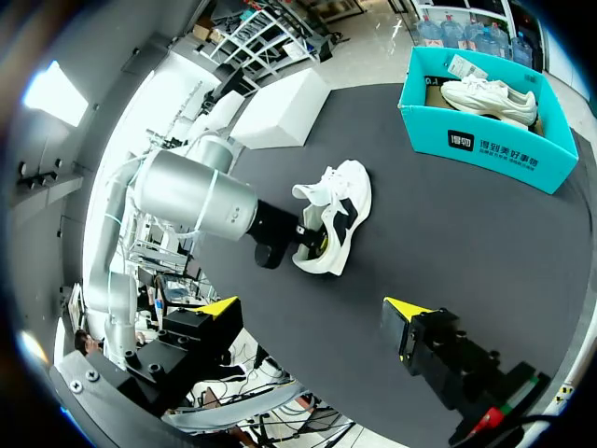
depth from camera for pixel (221,105)
Use a full sentence. In camera coordinates, pixel (221,105) has a depth of 1260 millimeters.
How far is pixel (457,275) from where the picture was taken? Use a full sentence. The distance between the lens and pixel (457,275) is 301 millimeters.
Measure how far pixel (409,249) and pixel (354,282) are from each other. Use a full sentence. A string stretched from pixel (409,249) to pixel (354,282) would measure 144 millimeters.
What's the distance to pixel (409,249) from the camera position? Use a full sentence. Relative to the camera, pixel (409,249) sits at a depth of 374 millimeters.
